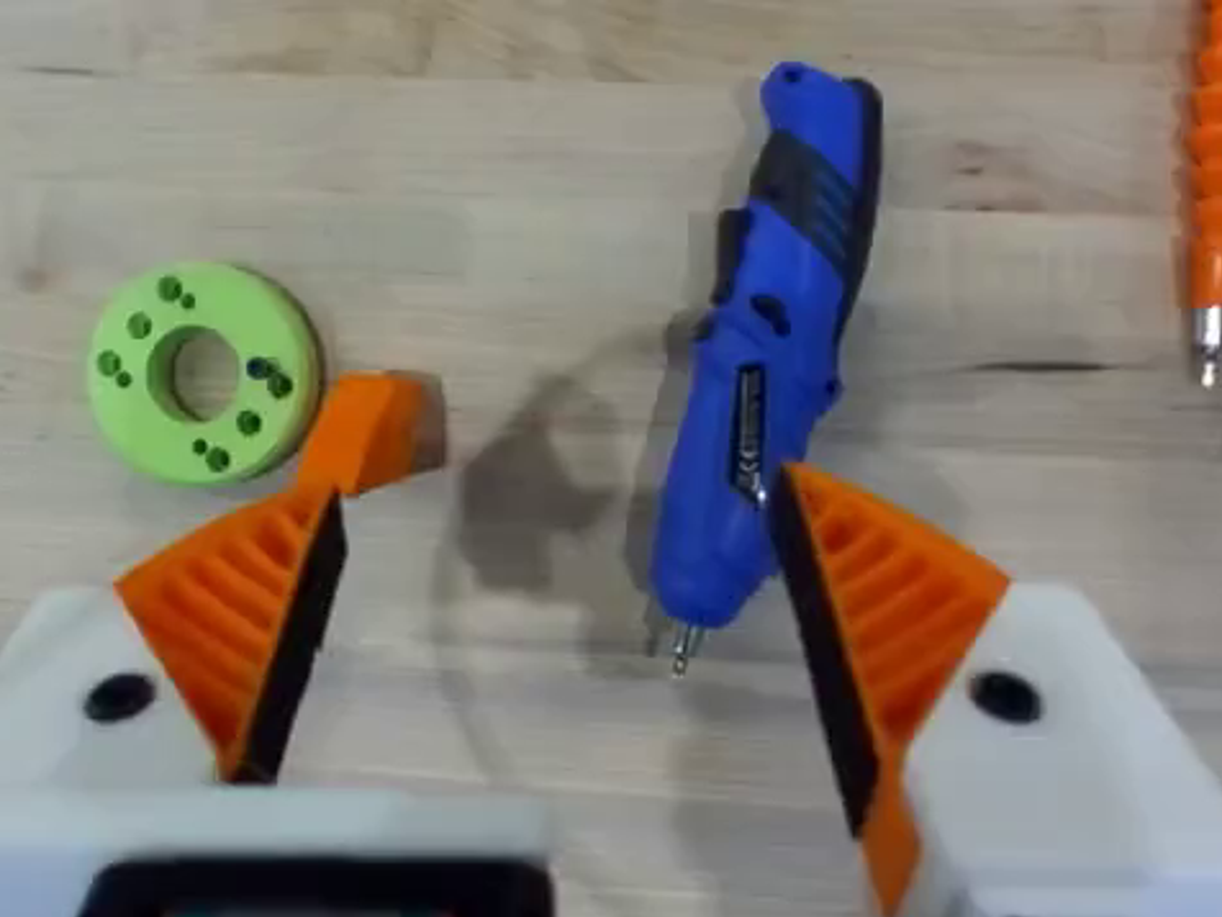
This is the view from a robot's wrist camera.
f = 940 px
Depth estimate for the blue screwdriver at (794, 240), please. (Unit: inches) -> About 12.9 in
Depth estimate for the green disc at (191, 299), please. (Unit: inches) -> About 14.6 in
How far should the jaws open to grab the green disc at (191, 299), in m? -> About 0.091 m
